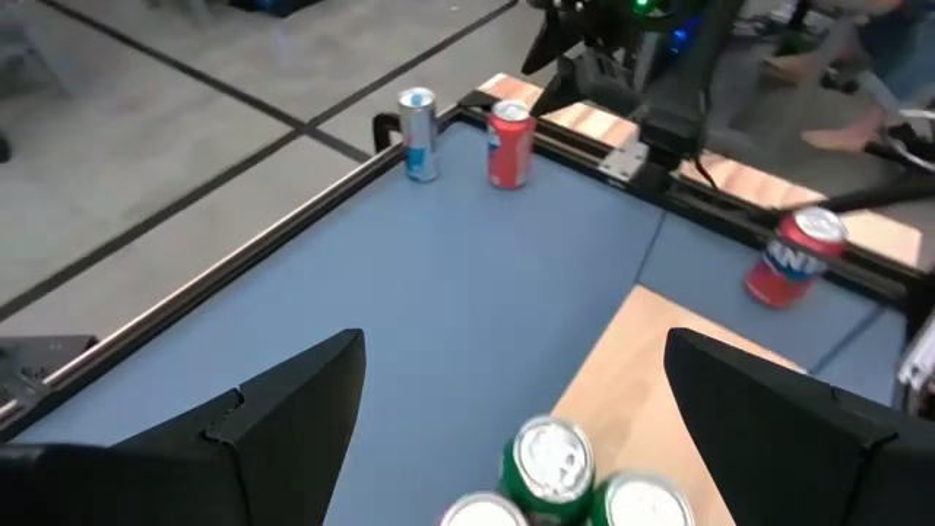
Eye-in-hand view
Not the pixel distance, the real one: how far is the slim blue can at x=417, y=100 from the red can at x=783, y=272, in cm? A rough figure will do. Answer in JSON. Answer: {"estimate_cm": 53}
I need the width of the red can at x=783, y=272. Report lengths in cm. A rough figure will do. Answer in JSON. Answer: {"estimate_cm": 7}
